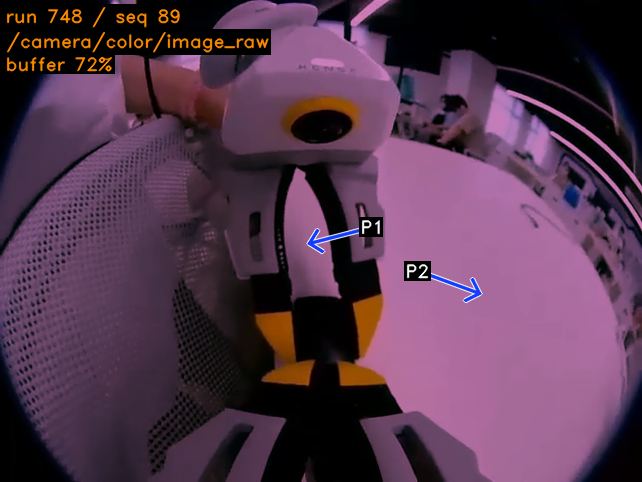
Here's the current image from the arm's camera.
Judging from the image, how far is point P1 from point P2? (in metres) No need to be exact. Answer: 0.20
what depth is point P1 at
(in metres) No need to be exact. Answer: 0.22
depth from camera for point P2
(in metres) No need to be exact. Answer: 0.19
